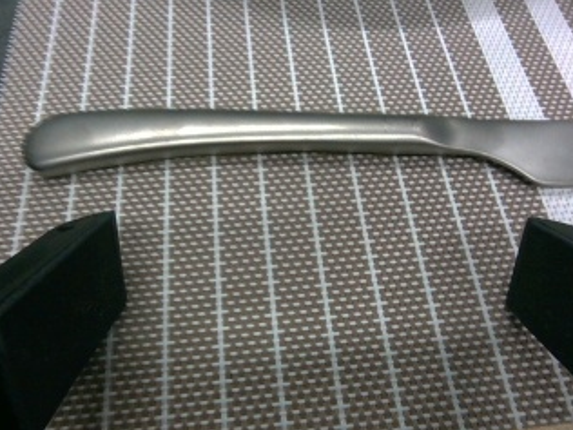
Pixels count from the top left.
- lens-to-surface at 408,244 distance: 103 mm
- farther from viewpoint the surface at 49,146 vs the surface at 563,294: the surface at 49,146
- camera depth of the surface at 107,398: 87 mm
